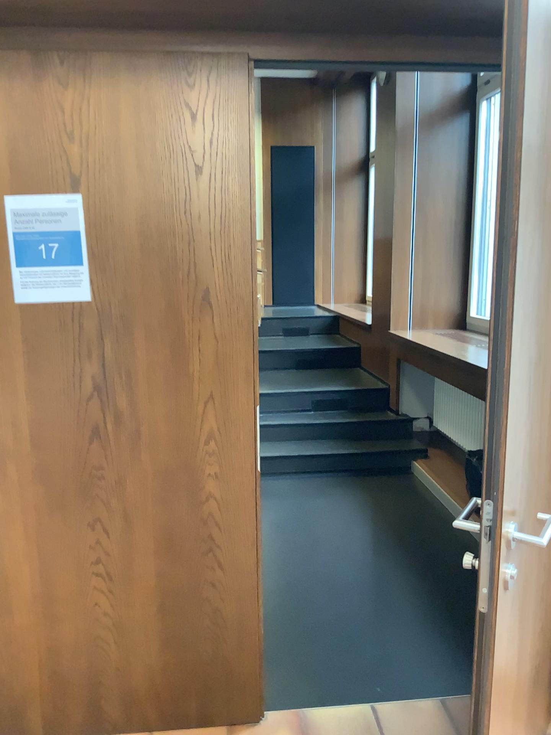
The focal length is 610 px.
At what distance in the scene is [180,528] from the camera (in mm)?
1927

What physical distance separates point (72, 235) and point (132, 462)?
2.28 feet

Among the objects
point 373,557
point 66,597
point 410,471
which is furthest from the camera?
point 410,471

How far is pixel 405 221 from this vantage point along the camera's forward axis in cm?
497

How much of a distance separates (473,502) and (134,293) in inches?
43.1

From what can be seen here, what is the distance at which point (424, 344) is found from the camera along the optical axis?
419 cm

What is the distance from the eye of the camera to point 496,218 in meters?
1.08

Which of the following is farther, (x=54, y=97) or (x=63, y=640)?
(x=63, y=640)

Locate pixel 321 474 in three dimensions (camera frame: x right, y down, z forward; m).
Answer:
(0.34, 0.81, 4.36)

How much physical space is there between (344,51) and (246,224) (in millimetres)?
566

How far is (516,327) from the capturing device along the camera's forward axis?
110 centimetres

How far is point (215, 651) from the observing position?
6.59ft

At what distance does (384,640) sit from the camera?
97.9 inches

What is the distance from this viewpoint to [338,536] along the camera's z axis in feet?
11.3

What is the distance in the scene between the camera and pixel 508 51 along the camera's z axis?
1022mm

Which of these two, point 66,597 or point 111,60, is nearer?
point 111,60

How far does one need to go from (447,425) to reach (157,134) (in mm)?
3521

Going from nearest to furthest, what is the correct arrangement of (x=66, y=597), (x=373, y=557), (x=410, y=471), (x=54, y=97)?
(x=54, y=97), (x=66, y=597), (x=373, y=557), (x=410, y=471)

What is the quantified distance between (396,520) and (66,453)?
2.37m

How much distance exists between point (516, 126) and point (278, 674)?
6.70 ft

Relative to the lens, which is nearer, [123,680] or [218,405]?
[218,405]

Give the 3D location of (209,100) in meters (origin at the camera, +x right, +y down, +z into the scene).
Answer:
(-0.18, -0.73, 1.73)

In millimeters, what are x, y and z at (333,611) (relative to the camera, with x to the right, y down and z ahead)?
(258, 1109, 2693)
